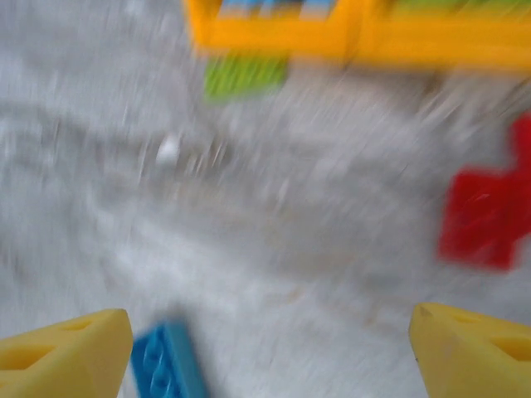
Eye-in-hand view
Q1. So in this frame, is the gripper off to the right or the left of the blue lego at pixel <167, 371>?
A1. right

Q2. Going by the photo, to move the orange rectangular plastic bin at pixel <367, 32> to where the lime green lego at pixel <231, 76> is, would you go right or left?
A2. left

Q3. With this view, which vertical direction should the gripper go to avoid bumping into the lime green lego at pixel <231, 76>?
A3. down

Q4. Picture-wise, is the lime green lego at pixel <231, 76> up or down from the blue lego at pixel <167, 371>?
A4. up

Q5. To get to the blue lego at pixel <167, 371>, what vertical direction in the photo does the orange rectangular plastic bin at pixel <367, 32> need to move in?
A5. down

